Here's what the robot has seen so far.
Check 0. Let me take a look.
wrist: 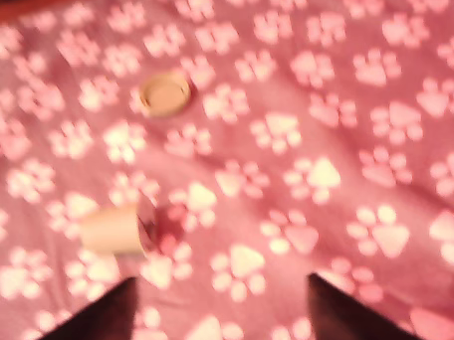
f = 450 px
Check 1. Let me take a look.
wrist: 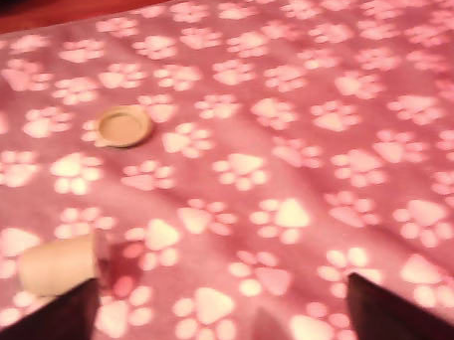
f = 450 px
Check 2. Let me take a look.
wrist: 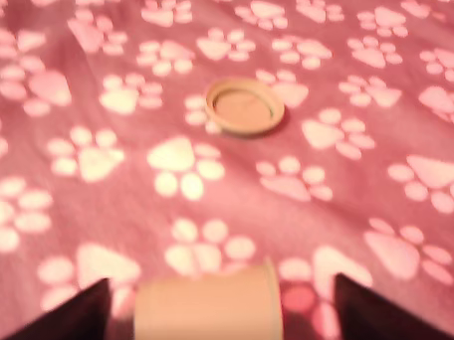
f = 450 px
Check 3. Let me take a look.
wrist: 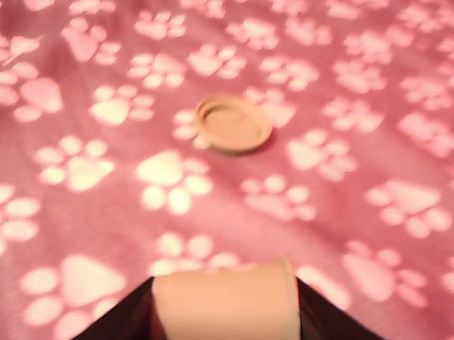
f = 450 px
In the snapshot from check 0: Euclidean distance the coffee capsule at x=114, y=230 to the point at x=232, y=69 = 16.2 cm.
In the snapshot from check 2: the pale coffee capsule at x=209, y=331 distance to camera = 11.0 cm.
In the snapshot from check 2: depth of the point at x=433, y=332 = 9.2 cm.
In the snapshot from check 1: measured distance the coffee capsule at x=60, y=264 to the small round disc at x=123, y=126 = 12.7 cm.
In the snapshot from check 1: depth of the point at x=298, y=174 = 29.1 cm.
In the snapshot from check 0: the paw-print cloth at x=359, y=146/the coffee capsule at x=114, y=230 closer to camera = The coffee capsule.
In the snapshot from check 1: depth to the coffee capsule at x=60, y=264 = 20.9 cm.
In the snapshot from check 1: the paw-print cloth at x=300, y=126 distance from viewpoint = 32.6 cm.
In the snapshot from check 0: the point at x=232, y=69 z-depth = 34.5 cm.
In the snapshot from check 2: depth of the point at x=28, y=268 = 14.4 cm.
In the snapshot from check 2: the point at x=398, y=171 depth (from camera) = 19.9 cm.
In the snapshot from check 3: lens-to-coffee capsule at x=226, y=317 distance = 11.0 cm.
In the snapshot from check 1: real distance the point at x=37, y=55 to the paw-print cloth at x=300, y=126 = 21.7 cm.
